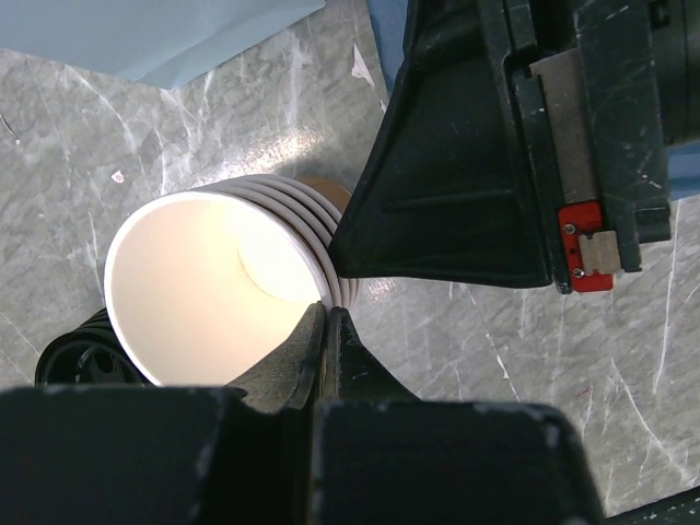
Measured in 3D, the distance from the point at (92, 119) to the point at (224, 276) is 6.5 in.
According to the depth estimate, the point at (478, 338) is 12.5 in from the camera.
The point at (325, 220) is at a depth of 6.7 in.
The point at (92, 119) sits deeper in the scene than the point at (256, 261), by 2.6 in.
